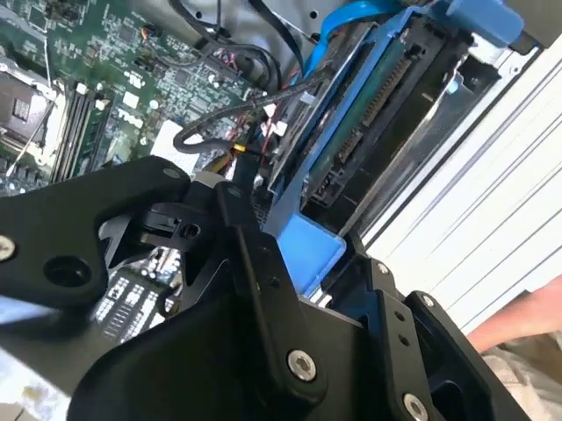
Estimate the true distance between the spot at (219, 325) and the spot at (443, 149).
Close to 167 millimeters.
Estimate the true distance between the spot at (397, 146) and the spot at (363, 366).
Close to 86 millimeters.
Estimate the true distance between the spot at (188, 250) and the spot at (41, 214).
Close to 50 millimeters.
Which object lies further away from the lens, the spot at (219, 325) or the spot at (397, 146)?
The spot at (397, 146) is further away.
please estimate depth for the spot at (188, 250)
About 117 millimeters.
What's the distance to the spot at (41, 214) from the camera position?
It's 72 millimeters away.
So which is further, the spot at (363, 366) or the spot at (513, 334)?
The spot at (513, 334), I'd say.
